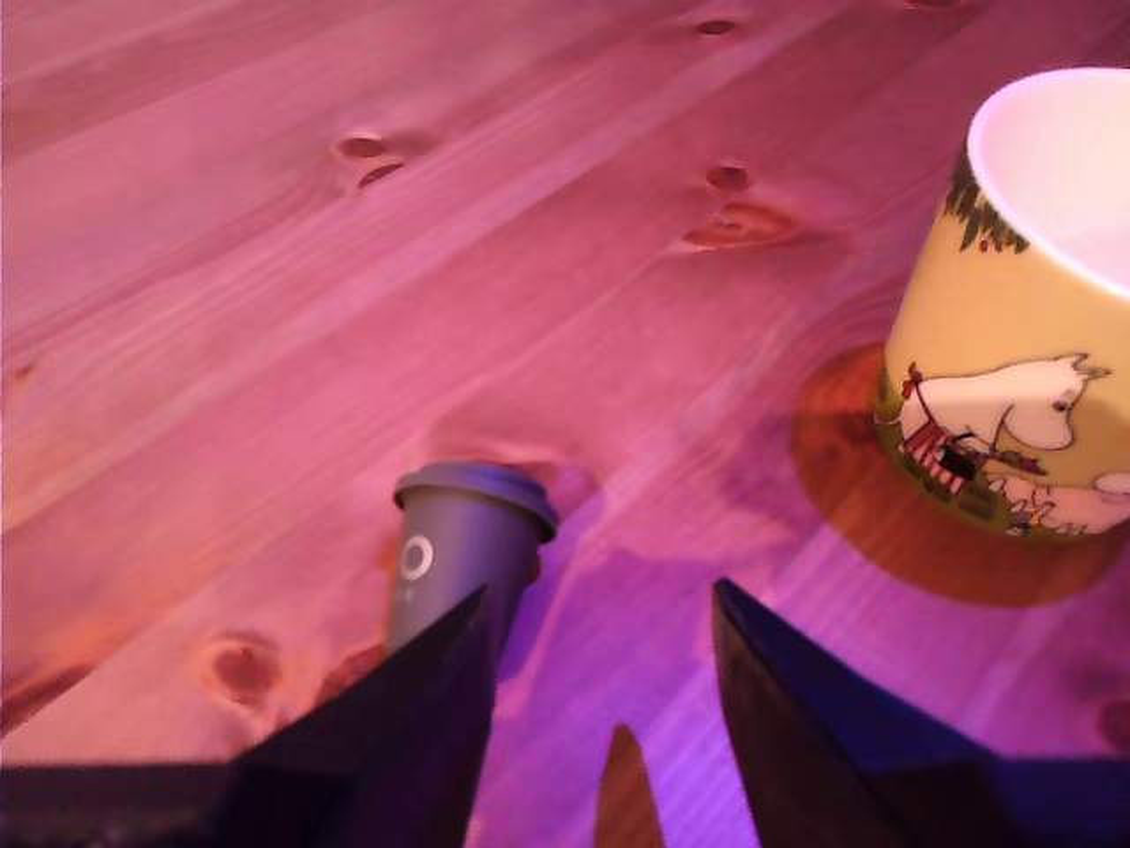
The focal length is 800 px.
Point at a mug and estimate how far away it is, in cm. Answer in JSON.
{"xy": [1024, 354], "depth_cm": 15.6}
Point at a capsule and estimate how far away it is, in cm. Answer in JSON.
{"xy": [456, 557], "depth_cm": 15.8}
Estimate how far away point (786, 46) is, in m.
0.34
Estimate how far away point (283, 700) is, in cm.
16.9
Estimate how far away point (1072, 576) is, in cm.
19.2
